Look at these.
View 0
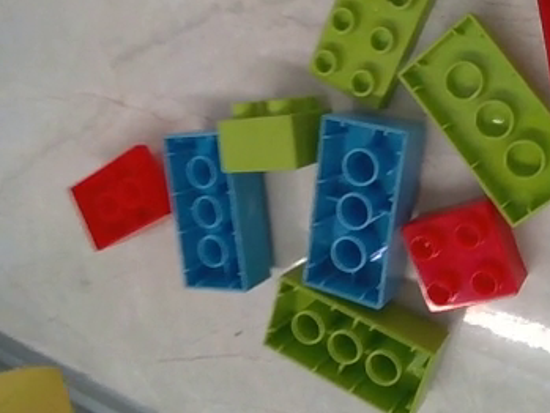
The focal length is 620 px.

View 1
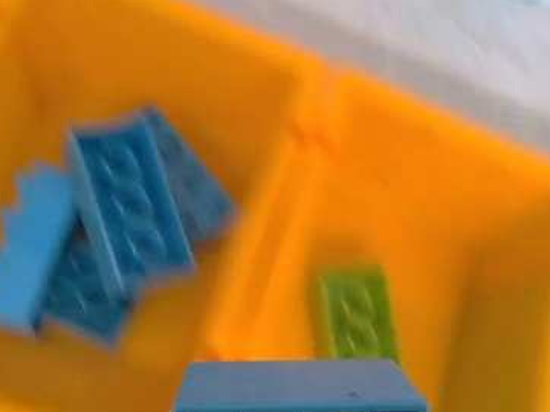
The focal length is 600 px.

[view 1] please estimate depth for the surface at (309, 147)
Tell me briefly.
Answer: The camera is 21.9 cm from the surface at (309, 147).
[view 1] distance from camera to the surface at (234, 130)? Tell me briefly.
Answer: I'd estimate 27.9 cm.
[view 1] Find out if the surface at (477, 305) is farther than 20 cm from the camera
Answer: yes
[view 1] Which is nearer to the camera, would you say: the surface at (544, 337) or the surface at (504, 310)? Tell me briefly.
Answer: Closer: the surface at (544, 337)
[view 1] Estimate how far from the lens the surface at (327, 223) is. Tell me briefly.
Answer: About 29.3 cm.
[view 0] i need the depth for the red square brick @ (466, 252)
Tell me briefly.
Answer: Roughly 20.0 cm.
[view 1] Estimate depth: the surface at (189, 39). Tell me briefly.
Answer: Close to 23.4 cm.
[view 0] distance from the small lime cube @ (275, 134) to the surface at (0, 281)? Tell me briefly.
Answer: 22.8 cm
